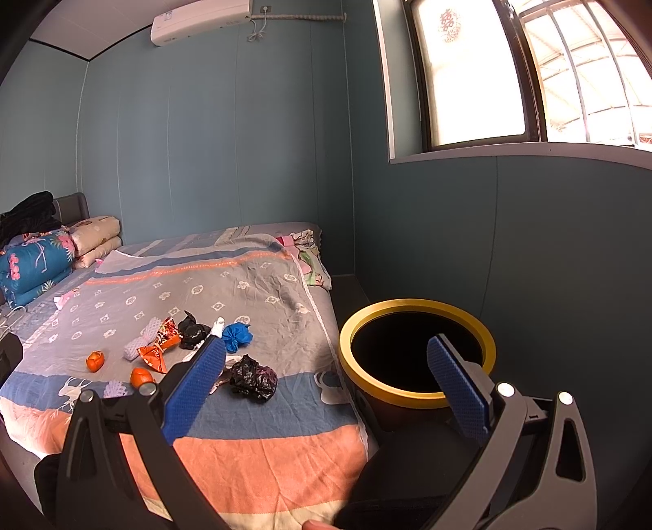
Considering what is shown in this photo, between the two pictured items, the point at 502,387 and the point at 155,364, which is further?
the point at 155,364

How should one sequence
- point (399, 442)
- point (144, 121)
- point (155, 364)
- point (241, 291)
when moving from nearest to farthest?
point (399, 442) → point (155, 364) → point (241, 291) → point (144, 121)

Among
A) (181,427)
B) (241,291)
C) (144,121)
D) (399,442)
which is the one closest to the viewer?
(181,427)

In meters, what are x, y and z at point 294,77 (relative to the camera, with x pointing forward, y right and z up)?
(1.522, -0.255, 1.442)

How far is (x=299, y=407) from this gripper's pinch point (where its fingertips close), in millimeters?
281

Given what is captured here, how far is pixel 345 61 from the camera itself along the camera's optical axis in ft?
4.933

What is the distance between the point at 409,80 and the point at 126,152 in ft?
7.433

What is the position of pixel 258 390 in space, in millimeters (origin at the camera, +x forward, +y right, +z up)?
(344, -108, -196)

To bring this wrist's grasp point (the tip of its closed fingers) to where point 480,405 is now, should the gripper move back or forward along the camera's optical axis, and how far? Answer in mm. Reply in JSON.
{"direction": "back", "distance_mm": 67}

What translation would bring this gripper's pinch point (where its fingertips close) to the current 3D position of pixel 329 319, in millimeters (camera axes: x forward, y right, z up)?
(505, 5, -104)

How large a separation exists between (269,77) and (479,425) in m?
2.138

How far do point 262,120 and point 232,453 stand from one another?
195.2 centimetres

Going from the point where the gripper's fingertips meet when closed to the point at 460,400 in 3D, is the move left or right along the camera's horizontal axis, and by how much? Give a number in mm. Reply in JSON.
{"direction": "right", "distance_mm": 50}

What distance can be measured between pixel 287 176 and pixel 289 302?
138.0 centimetres

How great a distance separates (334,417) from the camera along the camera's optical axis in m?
0.323

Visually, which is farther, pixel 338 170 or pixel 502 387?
pixel 338 170

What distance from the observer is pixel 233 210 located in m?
1.824

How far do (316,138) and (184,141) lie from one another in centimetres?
106.2

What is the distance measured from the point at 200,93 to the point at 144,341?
1.935m

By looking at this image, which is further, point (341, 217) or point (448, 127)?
point (341, 217)

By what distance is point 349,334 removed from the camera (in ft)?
1.378

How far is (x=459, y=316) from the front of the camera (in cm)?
44.4

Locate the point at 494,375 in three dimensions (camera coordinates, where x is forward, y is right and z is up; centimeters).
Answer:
(44.0, 38.5, -25.4)

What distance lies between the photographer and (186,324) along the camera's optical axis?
53.5 centimetres

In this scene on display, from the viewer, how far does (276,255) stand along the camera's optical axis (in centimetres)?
96.4

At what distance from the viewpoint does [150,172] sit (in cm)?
161.8

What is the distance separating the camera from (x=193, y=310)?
648 millimetres
